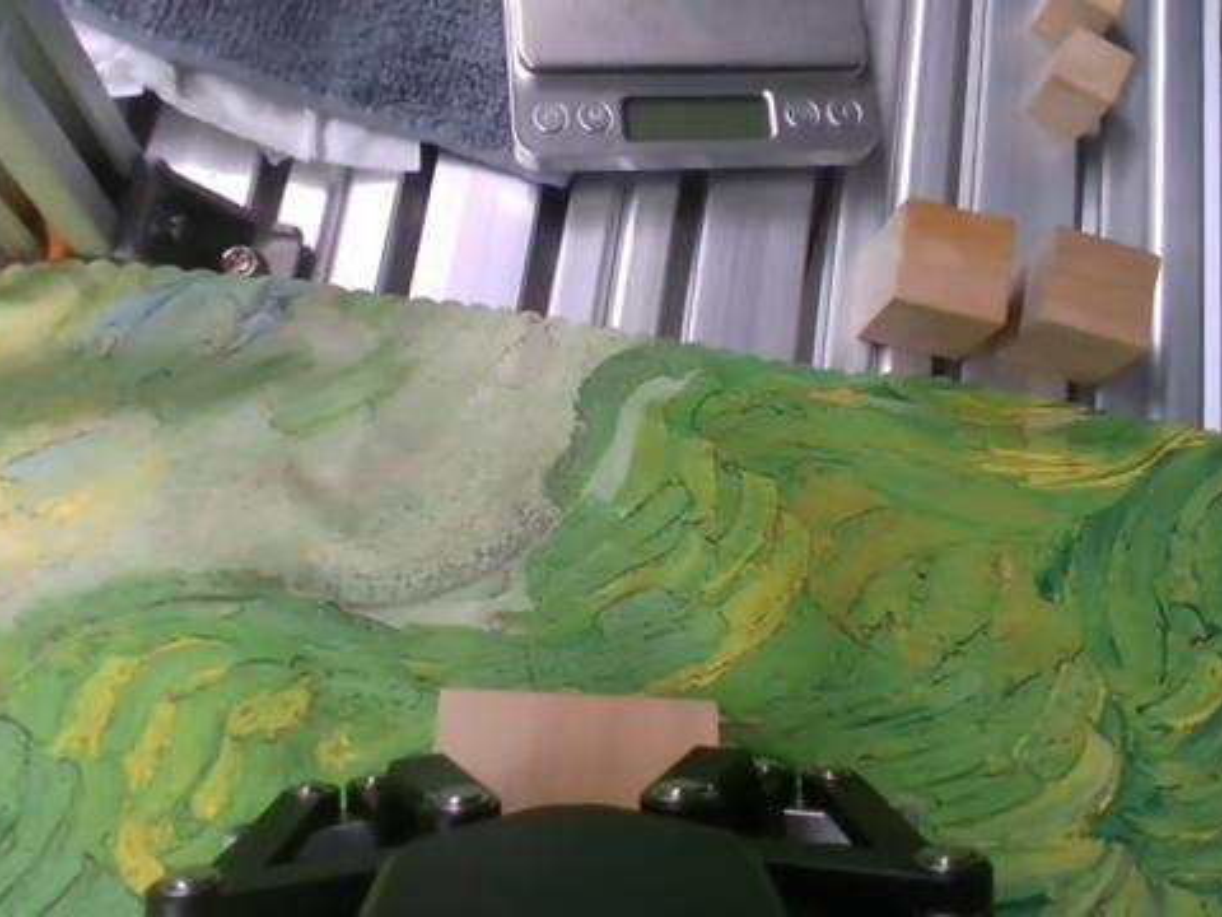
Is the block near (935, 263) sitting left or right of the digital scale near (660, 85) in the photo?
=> right
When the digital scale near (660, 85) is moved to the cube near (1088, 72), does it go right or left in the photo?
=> right
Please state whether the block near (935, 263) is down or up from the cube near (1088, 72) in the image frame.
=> down
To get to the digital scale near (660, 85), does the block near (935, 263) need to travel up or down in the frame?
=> up
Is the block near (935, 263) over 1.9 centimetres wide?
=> yes
